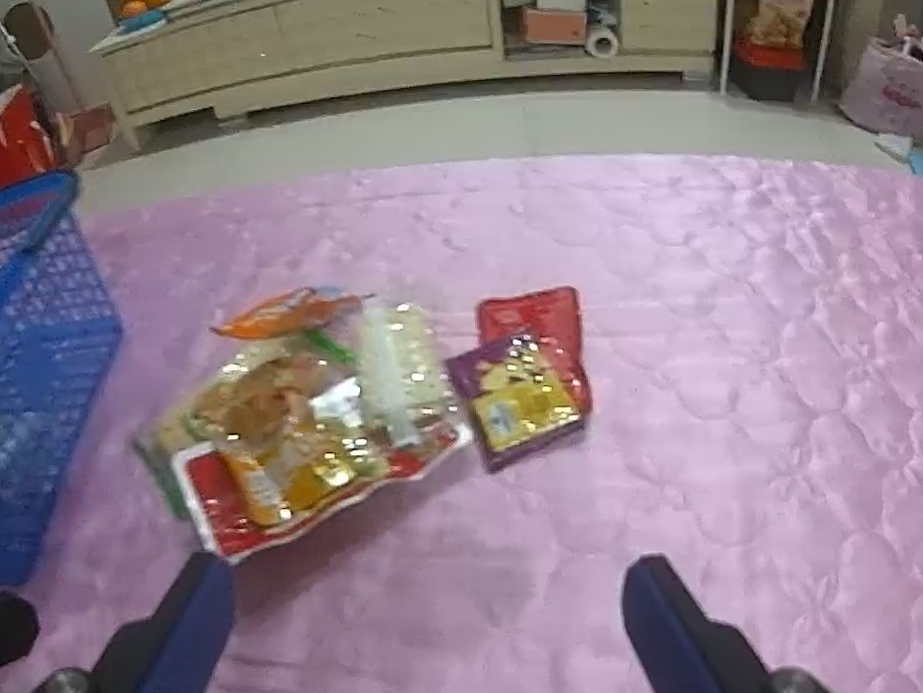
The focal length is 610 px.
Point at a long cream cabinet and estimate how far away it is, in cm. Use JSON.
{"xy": [406, 9], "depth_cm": 127.9}
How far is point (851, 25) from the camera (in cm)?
107.3
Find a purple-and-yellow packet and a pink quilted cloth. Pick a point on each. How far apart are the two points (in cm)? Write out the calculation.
Purple-and-yellow packet: pixel (526, 398), depth ≈ 30.4 cm
Pink quilted cloth: pixel (774, 419), depth ≈ 28.6 cm
Gap across the image ≈ 13.4 cm
Depth gap = 30.4 - 28.6 = 1.8 cm
Distance = sqrt(gap across the image^2 + depth gap^2) = sqrt(13.4^2 + 1.8^2) = 13.5 cm
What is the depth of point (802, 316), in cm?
32.5
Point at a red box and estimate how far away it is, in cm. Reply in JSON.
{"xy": [2, 139], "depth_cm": 124.0}
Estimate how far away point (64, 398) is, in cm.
33.0
